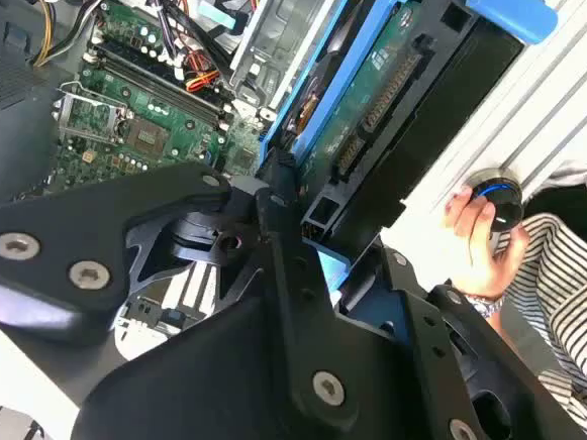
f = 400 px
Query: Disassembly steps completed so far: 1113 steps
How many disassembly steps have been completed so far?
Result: 1113 disassembly steps have been completed so far.
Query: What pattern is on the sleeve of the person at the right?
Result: Black and white stripes
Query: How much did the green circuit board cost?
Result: I can't tell its price from the photo.
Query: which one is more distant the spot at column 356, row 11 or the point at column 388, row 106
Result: The spot at column 356, row 11
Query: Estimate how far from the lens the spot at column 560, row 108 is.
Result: 0.450 m
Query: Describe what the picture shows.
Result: A black robotic gripper reaches over an open computer with a green circuit board and blue plastic parts, while a person's hand holds a round black object at the right.
